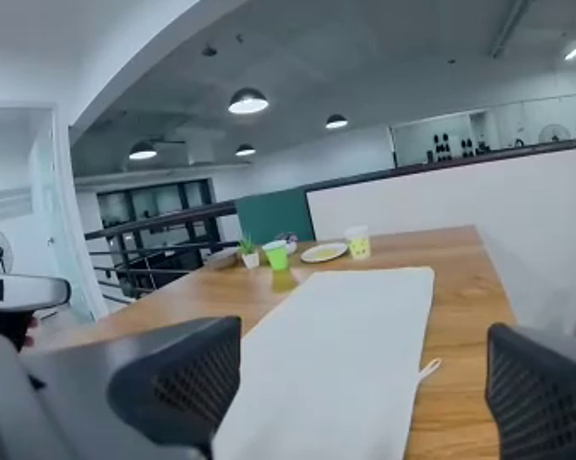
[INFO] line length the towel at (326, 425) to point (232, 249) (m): 0.83
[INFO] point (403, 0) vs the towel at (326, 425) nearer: towel at (326, 425)
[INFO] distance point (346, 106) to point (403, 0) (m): 2.51
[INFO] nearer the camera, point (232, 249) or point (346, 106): point (232, 249)
